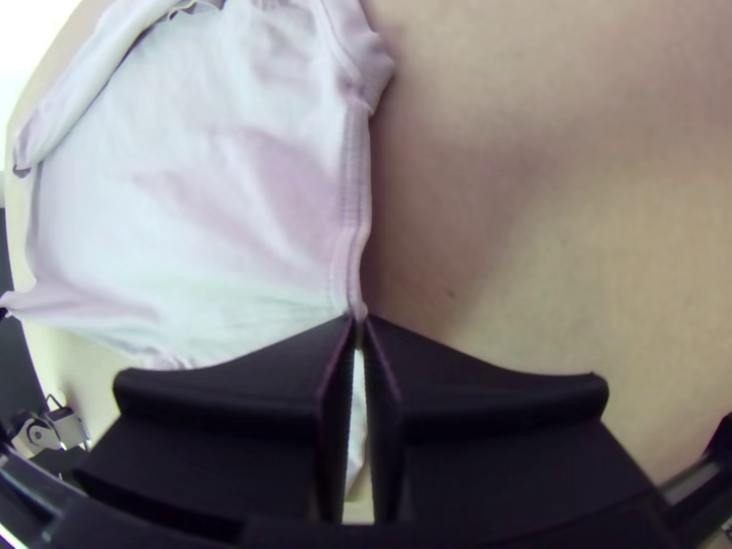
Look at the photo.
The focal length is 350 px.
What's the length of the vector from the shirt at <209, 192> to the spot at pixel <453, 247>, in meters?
0.147 m
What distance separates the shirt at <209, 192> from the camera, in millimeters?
196 mm
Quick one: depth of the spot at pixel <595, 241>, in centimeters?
13.7 cm
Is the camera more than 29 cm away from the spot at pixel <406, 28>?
No
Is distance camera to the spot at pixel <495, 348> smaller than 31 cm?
Yes
